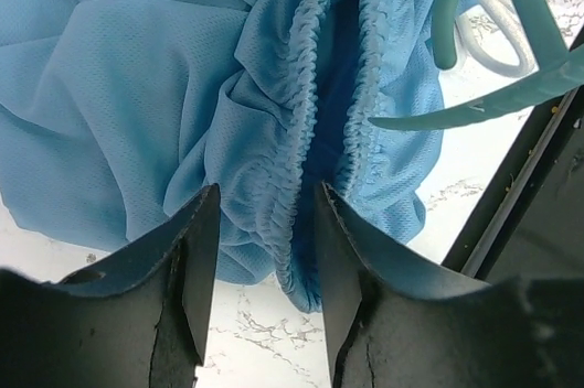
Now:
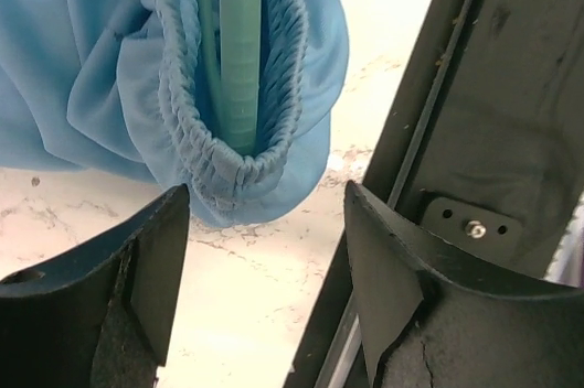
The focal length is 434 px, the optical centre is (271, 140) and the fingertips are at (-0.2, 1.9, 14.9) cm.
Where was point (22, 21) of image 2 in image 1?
[131, 107]
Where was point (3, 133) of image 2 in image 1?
[85, 215]
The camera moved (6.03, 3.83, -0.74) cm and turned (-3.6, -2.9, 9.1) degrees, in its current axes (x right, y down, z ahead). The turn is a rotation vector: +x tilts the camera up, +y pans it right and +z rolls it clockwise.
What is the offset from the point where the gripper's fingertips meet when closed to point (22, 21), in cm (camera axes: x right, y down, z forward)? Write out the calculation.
In image 1: (131, 107)
Lens distortion: small
Without the rotation = (131, 107) rotated by (3.6, 2.9, -9.1) degrees = (149, 101)
Parallax in x = 149 - 22 = 127 px
Pixels from centre = 149 - 271 = -122 px
Depth = (focal length * move right - pixels from centre * move ahead) / parallax = (434 * 6.03 - (-122) * (-0.74)) / 127 = (2617.02 - 90.28) / 127 = 2526.74 / 127 = 19.9 cm
Right of the camera ≈ -11.6 cm
Down from the camera ≈ -5.5 cm
From the fingertips = (right, down, depth) - fingertips = (-11.6, -5.5, 19.9) - (-0.2, 1.9, 14.9) = (-11.4, -7.4, 5.0) cm
Is that point where the fingertips would close? no
